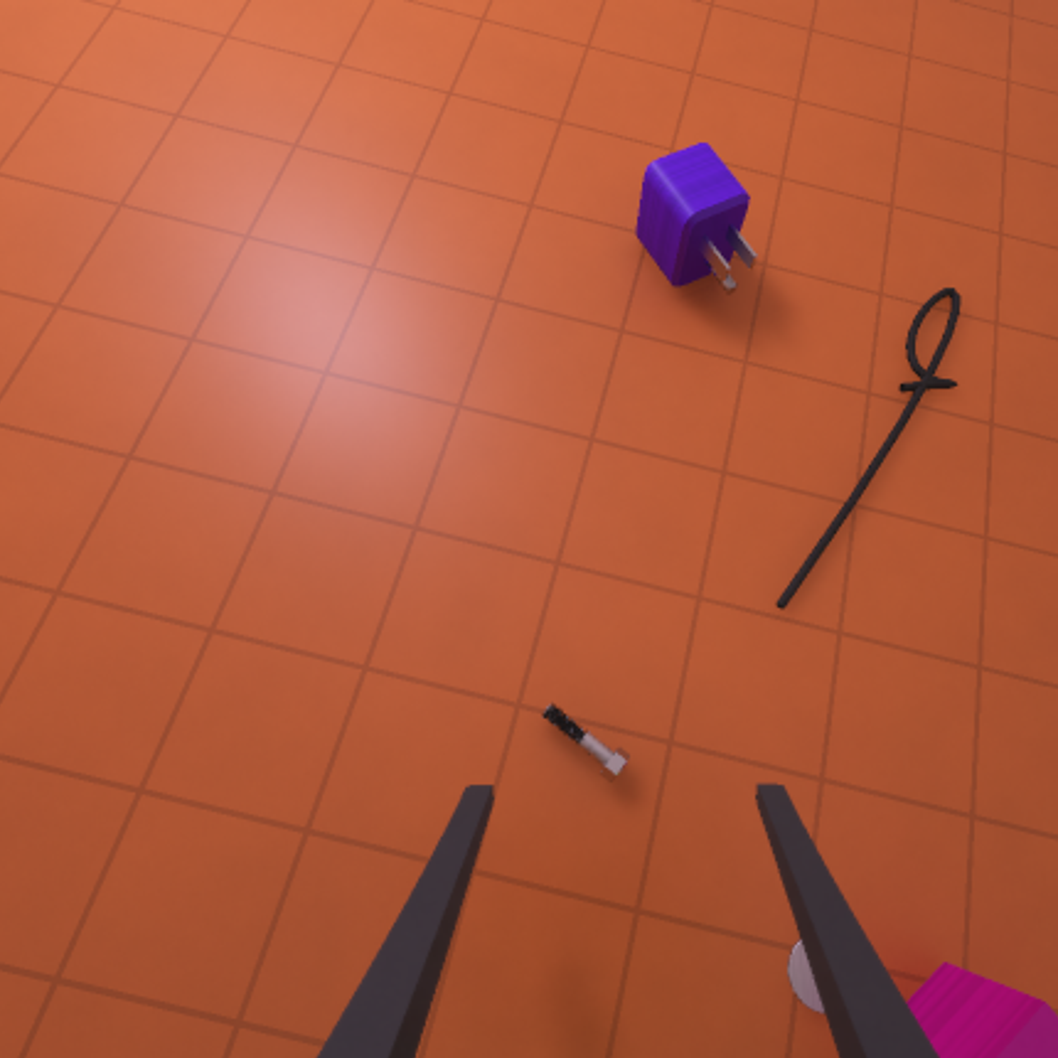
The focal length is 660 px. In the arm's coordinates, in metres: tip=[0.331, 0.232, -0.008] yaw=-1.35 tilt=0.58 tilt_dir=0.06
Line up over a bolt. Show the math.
Bolt: at (589, 744)
Going straight down, the gripper lands at: (610, 794)
Error right in the image ≈ -0.007 m
Error up in the image ≈ 0.015 m
Image right, in the arm's axes = (cos(yaw), sin(yaw)) = (cos(-1.35), sin(-1.35)) = (0.219, -0.976)
Image up, in the arm's axes = (-sin(yaw), cos(yaw)) = (0.976, 0.219)
Move = error right × image right + error up × image up = -0.007 × (0.219, -0.976) + 0.015 × (0.976, 0.219) = (0.013, 0.010) m
Goal = tip + move = (0.331, 0.232) + (0.013, 0.010) = (0.344, 0.242) m
Distance to move = √(0.013² + 0.010²) = 0.016 m
Lined up before the move (within 0.02 m)? 0.016 < 0.02, so yes
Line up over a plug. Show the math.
Plug: at (692, 217)
Going straight down, the gripper lands at: (610, 794)
Error right in the image ≈ 0.027 m
Error up in the image ≈ 0.203 m
Image right, in the arm's axes = (cos(yaw), sin(yaw)) = (cos(-1.35), sin(-1.35)) = (0.219, -0.976)
Image up, in the arm's axes = (-sin(yaw), cos(yaw)) = (0.976, 0.219)
Move = error right × image right + error up × image up = 0.027 × (0.219, -0.976) + 0.203 × (0.976, 0.219) = (0.204, 0.018) m
Goal = tip + move = (0.331, 0.232) + (0.204, 0.018) = (0.535, 0.250) m
Distance to move = √(0.204² + 0.018²) = 0.205 m
Lined up before the move (within 0.02 m)? 0.205 ≥ 0.02, so no
